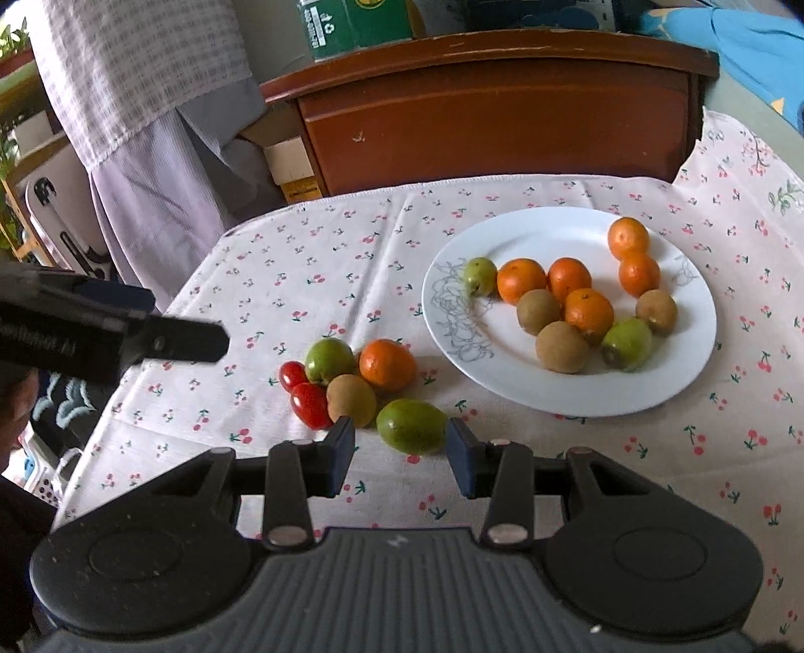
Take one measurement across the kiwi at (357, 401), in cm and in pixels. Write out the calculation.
Actual size ≈ 2.8 cm
Endpoints: (326, 401), (377, 401)
Apparent size = 377 - 326 = 51 px
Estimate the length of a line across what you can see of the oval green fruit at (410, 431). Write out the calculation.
Actual size ≈ 2.7 cm
Endpoints: (407, 454), (415, 399)
Apparent size = sqrt((415 - 407)^2 + (454 - 399)^2) = 56 px
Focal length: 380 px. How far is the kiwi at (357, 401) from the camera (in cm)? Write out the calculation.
Distance = focal length * actual size / apparent size = 380 * 2.8 / 51 = 20.9 cm
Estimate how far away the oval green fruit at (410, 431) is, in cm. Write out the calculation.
Distance = focal length * actual size / apparent size = 380 * 2.7 / 56 = 18.3 cm
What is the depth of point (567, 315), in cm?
19.8
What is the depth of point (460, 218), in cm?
33.5
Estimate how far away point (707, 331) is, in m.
0.171
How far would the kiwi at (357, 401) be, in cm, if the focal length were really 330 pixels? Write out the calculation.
Distance = focal length * actual size / apparent size = 330 * 2.8 / 51 = 18.1 cm
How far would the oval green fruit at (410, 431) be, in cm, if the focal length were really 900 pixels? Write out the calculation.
Distance = focal length * actual size / apparent size = 900 * 2.7 / 56 = 43.4 cm
